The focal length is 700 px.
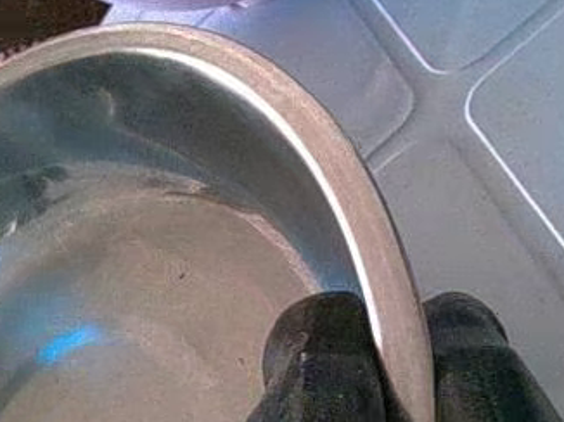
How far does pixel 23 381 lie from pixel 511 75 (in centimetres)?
13.2

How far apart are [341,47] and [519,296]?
105 mm

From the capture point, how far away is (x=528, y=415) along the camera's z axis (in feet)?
0.20

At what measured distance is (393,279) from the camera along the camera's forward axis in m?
0.08

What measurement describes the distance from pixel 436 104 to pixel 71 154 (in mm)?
82

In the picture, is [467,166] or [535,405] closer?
[535,405]

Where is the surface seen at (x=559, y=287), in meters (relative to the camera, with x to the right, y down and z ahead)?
(0.049, 0.013, 0.119)

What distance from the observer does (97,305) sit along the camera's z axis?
161 mm

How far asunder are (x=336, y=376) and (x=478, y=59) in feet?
0.37

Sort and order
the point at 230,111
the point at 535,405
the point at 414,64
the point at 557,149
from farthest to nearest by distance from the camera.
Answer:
1. the point at 414,64
2. the point at 557,149
3. the point at 230,111
4. the point at 535,405

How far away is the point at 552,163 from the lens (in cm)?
13.2

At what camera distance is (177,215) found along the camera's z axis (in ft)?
0.49

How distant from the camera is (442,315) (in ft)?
0.26

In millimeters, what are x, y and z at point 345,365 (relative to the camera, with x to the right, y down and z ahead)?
(6, 16, 70)

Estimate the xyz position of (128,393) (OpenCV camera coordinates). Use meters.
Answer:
(-0.032, 0.038, 0.144)

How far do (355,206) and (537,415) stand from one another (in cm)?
3.2

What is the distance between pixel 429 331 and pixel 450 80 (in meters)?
0.10

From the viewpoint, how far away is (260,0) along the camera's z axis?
232mm

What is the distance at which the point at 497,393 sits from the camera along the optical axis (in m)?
0.06

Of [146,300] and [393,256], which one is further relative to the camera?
[146,300]

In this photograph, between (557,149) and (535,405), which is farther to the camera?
(557,149)

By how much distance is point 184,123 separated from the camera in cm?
12.9

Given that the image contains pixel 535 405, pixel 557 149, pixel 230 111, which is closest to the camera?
pixel 535 405
